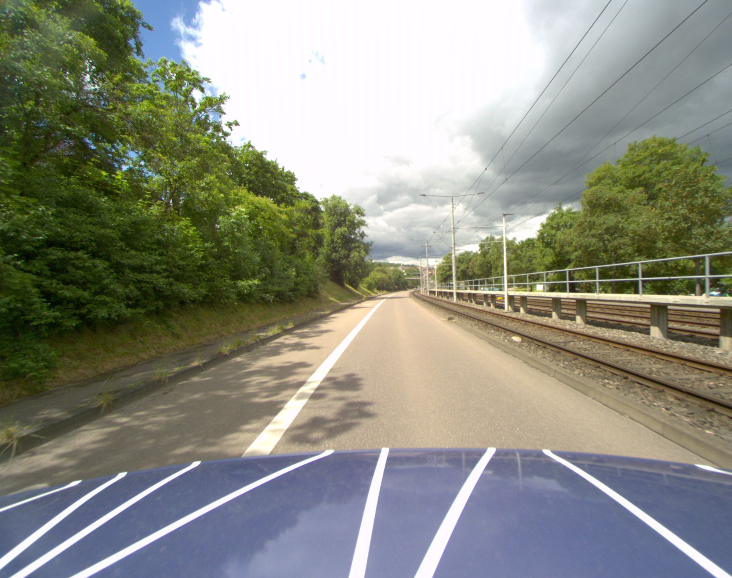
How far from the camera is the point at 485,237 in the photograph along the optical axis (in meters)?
58.9

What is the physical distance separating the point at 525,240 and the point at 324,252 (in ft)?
158

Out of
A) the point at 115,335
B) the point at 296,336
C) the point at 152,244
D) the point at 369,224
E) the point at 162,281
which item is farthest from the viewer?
the point at 369,224

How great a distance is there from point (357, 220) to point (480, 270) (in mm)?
25419

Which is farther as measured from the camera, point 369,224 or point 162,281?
point 369,224

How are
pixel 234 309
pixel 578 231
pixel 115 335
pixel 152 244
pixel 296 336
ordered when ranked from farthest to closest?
pixel 578 231, pixel 234 309, pixel 296 336, pixel 152 244, pixel 115 335

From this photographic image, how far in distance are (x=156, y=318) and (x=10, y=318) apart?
4.39 meters

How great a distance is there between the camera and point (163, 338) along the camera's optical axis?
27.4 ft

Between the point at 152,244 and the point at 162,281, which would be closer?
the point at 162,281

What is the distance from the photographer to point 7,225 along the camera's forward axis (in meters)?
5.32

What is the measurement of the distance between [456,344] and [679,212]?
18507 mm

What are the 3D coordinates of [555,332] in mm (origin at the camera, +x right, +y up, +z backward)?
(6080, -1397, -9636)

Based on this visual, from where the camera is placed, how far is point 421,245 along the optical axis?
1247 inches

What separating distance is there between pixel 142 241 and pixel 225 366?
13.6ft

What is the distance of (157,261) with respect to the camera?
354 inches

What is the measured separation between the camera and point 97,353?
259 inches

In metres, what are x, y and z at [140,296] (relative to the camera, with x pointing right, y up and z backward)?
(-5.16, -0.18, -7.62)

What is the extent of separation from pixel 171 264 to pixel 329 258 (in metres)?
40.3

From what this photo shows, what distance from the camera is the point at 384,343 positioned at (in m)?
9.38

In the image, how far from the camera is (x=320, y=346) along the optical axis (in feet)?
30.9

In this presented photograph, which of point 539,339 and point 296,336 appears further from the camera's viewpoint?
point 296,336

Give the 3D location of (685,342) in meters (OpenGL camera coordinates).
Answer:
(8.40, -1.39, -7.69)

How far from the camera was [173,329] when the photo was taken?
898 centimetres
